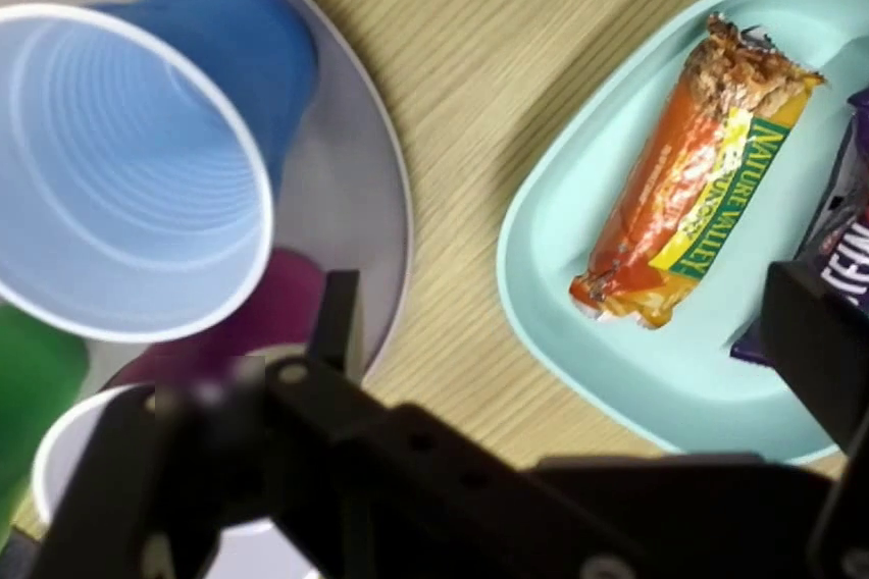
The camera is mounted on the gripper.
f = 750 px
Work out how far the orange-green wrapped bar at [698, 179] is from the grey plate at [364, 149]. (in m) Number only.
0.129
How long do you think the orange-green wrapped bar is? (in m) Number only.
0.117
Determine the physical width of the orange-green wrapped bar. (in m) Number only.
0.043
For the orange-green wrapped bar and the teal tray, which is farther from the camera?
teal tray
